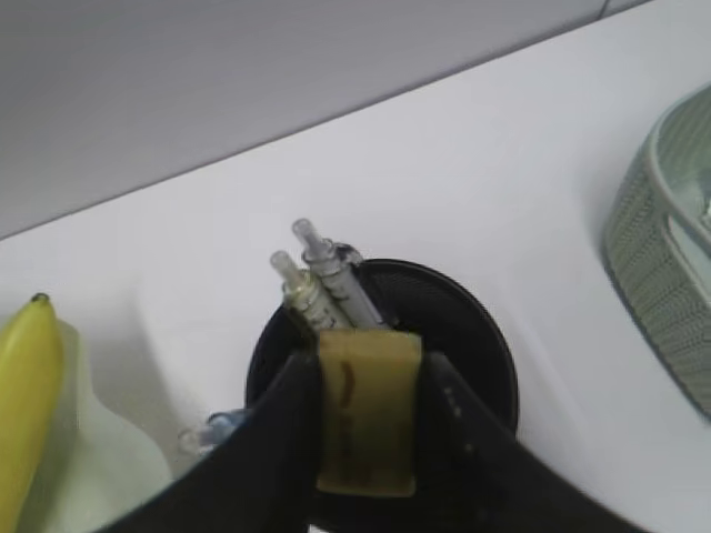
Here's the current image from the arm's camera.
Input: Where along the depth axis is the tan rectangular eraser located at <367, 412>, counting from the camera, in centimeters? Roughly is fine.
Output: approximately 11 cm
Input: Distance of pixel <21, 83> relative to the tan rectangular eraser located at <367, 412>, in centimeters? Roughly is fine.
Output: approximately 21 cm
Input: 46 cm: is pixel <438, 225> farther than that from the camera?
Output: nope
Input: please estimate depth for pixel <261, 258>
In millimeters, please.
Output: approximately 296 mm
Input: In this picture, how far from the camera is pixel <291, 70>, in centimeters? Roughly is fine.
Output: approximately 28 cm
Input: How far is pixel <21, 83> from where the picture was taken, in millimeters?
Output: approximately 226 mm
